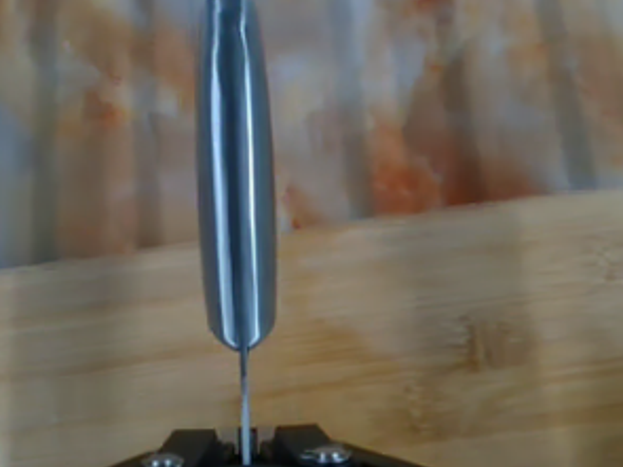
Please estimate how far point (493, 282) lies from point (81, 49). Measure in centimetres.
18.7 cm
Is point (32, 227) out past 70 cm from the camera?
No
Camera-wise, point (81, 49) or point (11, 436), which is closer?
Point (11, 436)
